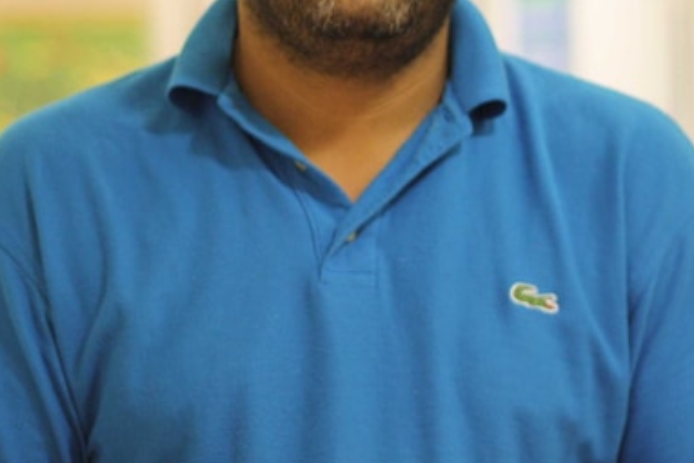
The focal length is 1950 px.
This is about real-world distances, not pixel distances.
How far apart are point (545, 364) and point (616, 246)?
119 millimetres

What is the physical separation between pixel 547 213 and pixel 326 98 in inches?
8.3

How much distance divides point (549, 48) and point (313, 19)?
12.9 feet

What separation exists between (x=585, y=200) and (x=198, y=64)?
0.35 m

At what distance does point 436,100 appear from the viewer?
1654mm

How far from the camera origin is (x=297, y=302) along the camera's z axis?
1522 millimetres

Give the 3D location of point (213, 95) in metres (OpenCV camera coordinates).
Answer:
(-0.11, -0.11, 1.63)

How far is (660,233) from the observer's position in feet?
5.17

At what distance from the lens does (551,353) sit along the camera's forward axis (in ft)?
4.99

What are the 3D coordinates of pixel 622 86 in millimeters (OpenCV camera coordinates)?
(718, -379, 5066)

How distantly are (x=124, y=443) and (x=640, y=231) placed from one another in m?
0.44

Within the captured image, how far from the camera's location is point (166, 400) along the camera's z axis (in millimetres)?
1480

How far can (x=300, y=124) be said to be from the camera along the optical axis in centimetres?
164

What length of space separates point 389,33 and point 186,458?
37 cm

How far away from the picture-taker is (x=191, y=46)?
1668 millimetres

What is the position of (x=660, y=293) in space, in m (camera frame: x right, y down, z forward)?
(0.25, 0.05, 1.57)

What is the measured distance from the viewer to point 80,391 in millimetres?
1519

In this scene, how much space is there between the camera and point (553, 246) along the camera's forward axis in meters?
1.56
